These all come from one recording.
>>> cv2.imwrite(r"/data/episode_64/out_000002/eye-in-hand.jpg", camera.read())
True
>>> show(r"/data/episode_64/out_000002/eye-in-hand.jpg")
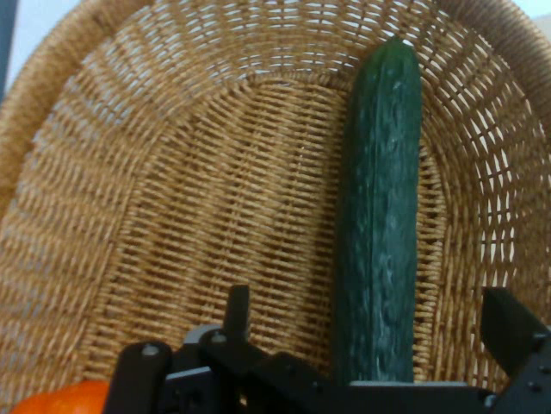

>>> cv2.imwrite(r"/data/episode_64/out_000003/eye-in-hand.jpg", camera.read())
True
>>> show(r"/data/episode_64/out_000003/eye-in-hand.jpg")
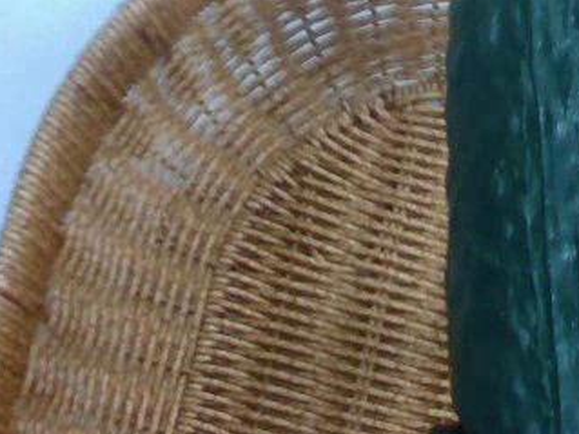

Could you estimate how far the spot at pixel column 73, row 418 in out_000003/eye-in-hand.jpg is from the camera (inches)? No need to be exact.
14 inches.

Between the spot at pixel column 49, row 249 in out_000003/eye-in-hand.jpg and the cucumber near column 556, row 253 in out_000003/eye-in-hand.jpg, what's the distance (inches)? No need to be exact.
9 inches.

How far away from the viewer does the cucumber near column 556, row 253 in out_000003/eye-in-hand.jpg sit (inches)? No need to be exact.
6 inches.

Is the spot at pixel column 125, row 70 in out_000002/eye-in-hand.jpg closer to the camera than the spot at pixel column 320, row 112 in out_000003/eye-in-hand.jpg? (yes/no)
Yes.

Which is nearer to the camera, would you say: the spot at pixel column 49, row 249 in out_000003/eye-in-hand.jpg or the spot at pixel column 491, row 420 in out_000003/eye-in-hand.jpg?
The spot at pixel column 491, row 420 in out_000003/eye-in-hand.jpg.

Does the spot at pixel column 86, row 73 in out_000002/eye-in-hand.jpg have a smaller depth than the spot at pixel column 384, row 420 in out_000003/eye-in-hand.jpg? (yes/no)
Yes.

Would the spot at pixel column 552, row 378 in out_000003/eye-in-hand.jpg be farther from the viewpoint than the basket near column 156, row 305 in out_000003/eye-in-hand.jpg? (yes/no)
No.

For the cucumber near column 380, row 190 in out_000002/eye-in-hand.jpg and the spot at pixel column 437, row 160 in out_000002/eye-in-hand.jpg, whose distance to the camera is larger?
The spot at pixel column 437, row 160 in out_000002/eye-in-hand.jpg.

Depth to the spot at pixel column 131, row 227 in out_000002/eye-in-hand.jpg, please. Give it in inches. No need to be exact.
11 inches.

